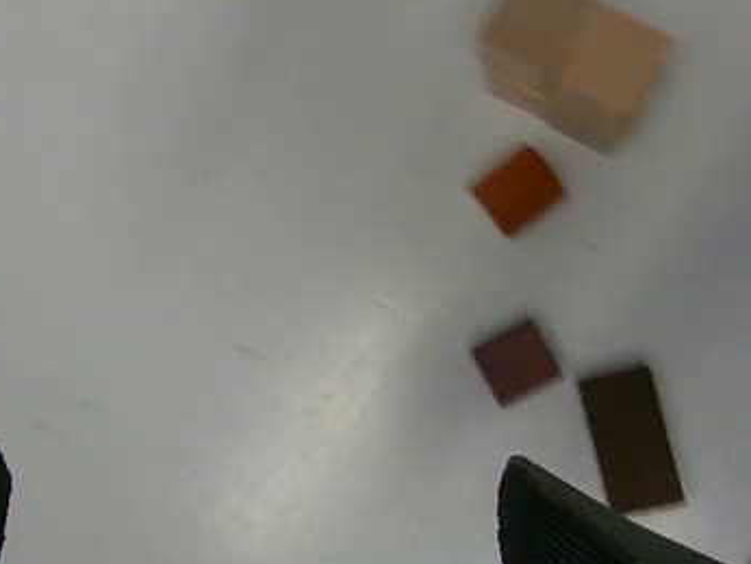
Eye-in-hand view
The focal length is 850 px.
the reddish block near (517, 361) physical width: 2.9 cm
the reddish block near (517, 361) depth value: 36.7 cm
